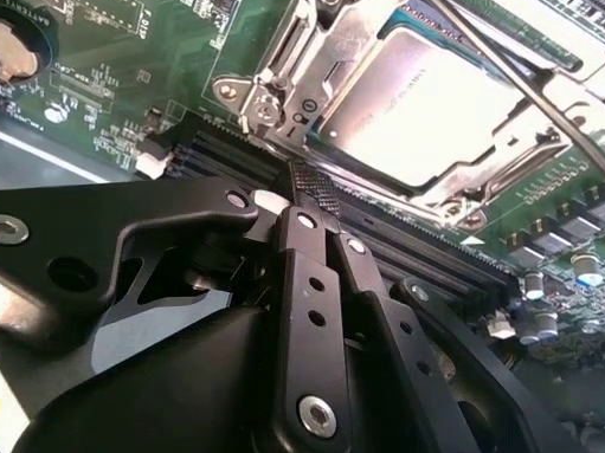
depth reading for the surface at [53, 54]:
14.3 cm.
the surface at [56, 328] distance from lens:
6.5 cm.
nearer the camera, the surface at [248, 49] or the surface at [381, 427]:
The surface at [381, 427].
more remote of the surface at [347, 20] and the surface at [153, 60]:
The surface at [153, 60].
